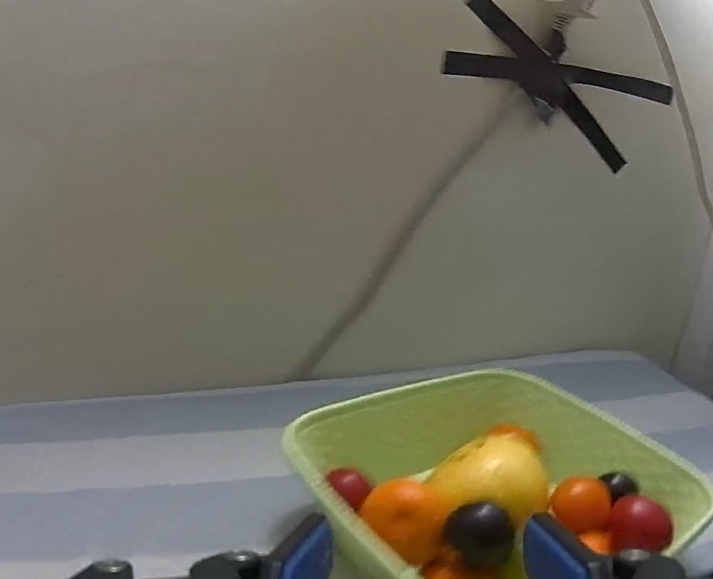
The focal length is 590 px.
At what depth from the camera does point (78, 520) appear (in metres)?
0.271

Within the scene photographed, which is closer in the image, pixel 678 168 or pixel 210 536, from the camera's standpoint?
pixel 210 536

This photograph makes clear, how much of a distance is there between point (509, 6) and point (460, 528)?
1.236 ft

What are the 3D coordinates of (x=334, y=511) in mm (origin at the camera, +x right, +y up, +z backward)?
(-10, -87, -221)

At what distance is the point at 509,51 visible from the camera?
1.366 ft

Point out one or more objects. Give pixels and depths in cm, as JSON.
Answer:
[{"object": "dark plum", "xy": [479, 533], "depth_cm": 19.8}, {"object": "green basket", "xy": [691, 480], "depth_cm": 24.7}, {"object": "striped table", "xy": [28, 465], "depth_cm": 31.5}, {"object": "yellow lemon", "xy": [490, 472], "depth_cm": 23.2}, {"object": "red tomato", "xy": [640, 524], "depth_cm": 20.3}]

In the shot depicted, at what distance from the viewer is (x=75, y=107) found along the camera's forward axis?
1.139 feet

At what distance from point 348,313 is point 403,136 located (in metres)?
0.141

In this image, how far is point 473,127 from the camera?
0.433 meters

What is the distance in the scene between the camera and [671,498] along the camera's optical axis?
0.832 ft

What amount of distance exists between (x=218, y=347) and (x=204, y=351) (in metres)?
0.011

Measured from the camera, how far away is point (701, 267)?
553 mm

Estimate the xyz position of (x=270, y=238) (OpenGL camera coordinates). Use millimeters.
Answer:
(-61, 37, -419)

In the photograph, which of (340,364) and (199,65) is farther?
(340,364)

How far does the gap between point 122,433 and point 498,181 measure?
0.334 m

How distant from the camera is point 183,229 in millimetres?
397

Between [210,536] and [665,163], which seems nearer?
[210,536]

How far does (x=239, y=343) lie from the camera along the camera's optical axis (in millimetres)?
437
